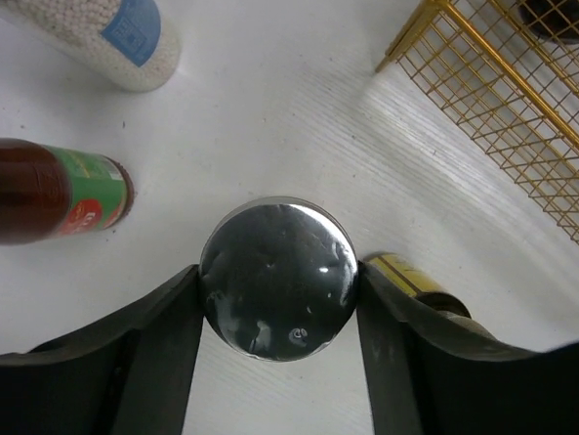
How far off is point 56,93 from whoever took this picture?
27.4 centimeters

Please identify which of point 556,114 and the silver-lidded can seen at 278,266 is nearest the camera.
The silver-lidded can seen at 278,266

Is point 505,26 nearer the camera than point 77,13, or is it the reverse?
Point 77,13

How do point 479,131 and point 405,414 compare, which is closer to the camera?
Point 405,414

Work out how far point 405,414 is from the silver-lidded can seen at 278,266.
6.1 centimeters

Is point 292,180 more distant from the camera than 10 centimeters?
Yes

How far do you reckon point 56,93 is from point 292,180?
17.9 centimeters

